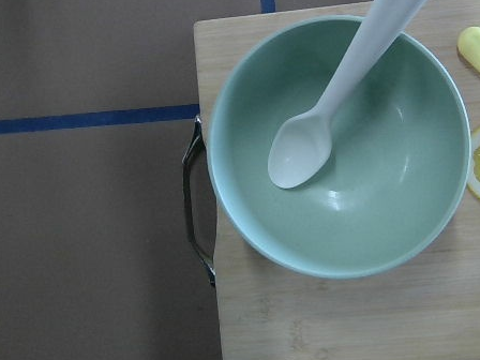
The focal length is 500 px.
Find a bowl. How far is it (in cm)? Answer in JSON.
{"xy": [386, 192], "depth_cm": 29.2}
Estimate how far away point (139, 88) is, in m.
0.351
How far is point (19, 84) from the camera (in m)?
0.358
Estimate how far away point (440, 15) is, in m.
0.326
